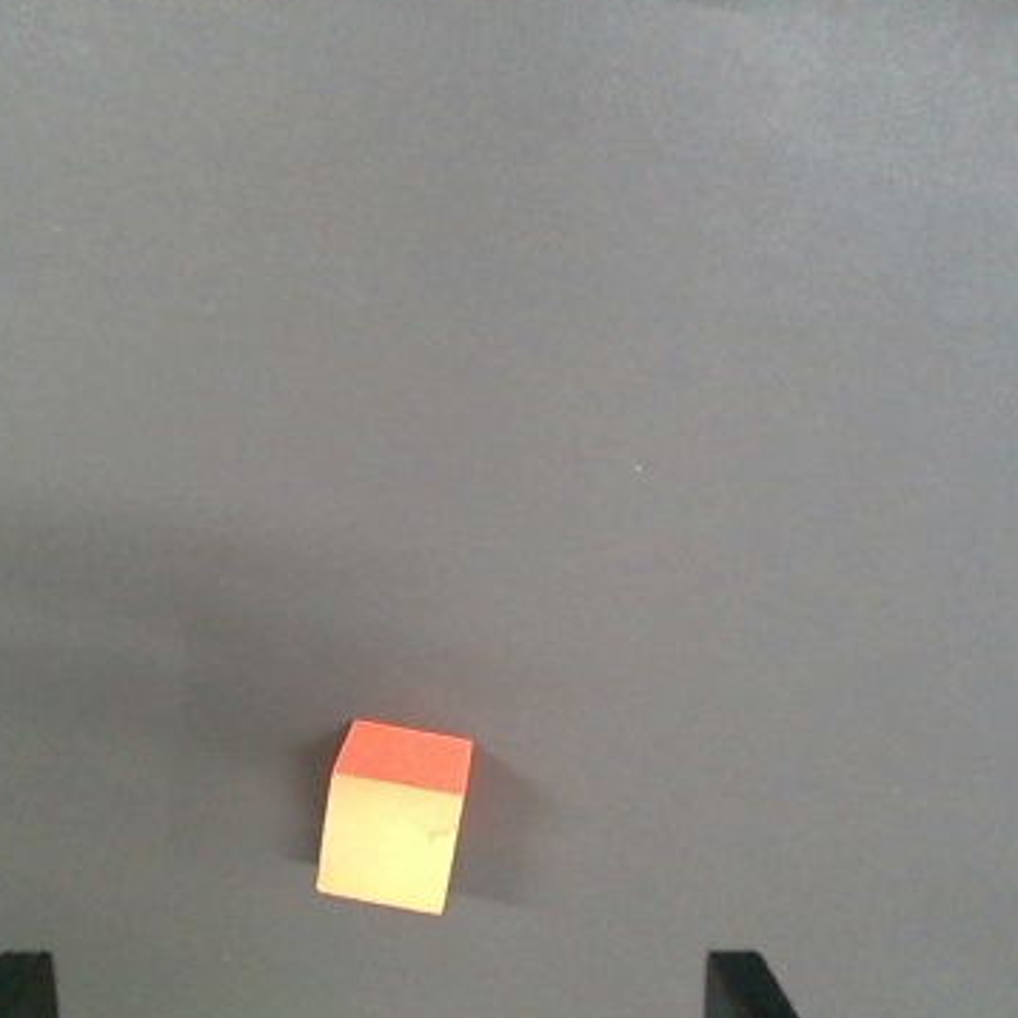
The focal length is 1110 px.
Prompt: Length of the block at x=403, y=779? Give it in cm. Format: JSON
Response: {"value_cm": 8.3}

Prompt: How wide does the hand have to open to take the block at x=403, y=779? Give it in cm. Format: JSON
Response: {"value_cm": 5.9}

